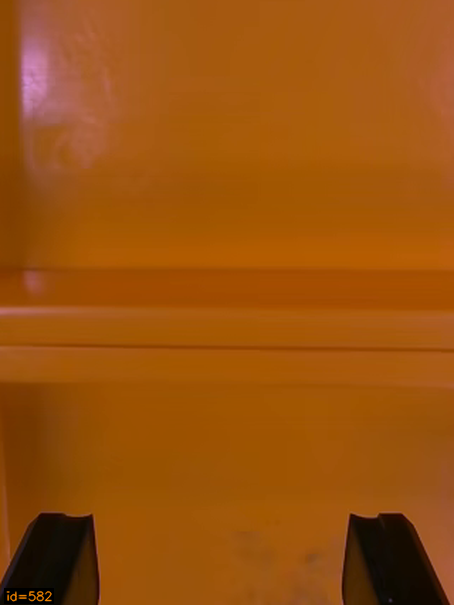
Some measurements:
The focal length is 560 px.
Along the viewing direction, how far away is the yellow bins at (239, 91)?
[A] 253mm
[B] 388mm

[A]

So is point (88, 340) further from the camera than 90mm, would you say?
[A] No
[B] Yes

[B]

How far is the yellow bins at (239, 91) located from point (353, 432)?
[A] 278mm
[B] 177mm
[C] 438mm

[B]

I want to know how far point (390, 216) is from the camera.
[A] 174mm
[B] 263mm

[B]

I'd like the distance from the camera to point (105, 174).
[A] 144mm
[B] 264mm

[B]

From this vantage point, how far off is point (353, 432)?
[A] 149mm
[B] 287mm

[B]

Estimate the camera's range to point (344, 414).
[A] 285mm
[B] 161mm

[A]

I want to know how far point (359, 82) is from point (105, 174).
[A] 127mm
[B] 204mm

[A]

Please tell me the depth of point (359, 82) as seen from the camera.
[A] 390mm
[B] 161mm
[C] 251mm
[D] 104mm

[C]

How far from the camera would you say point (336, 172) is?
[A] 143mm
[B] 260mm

[B]

